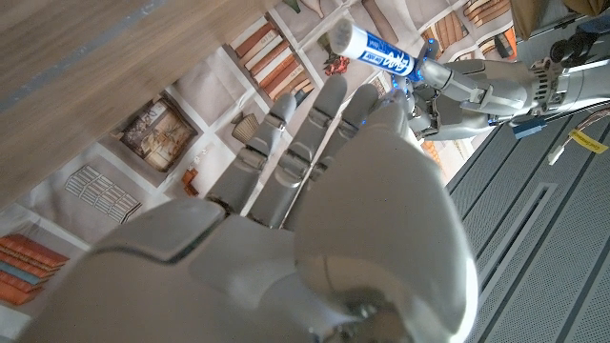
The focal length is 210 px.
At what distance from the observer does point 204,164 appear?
1.740 ft

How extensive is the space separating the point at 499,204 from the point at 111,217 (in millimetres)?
1765

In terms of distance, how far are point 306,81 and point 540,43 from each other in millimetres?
1822

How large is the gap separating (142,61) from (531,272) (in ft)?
5.172

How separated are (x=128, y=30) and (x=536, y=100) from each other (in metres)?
0.475

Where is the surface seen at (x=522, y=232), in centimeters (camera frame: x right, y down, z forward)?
(112.1, 25.7, 110.9)

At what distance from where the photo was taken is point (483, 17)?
0.766 m

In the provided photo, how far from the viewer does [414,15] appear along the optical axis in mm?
697

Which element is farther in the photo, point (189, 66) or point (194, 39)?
point (189, 66)

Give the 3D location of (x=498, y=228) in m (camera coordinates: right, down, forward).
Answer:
(1.061, 0.255, 1.188)

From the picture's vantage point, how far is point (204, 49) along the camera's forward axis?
0.461 m

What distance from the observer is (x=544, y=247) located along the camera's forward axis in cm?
102.2

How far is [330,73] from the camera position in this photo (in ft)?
2.058

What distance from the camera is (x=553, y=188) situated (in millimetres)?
1159

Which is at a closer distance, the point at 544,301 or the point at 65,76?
the point at 65,76

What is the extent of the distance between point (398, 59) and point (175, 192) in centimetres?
55.2

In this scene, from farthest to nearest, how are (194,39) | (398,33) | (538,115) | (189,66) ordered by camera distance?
(398,33) > (189,66) > (194,39) > (538,115)

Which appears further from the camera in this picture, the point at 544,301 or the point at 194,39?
the point at 544,301

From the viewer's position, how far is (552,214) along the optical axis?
3.560 feet

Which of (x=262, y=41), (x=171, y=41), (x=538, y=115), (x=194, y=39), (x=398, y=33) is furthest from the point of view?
(x=398, y=33)

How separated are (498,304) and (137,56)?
1.524 m

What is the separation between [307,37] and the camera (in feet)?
1.935

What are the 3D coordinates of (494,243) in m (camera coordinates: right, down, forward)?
(1.007, 0.324, 1.150)
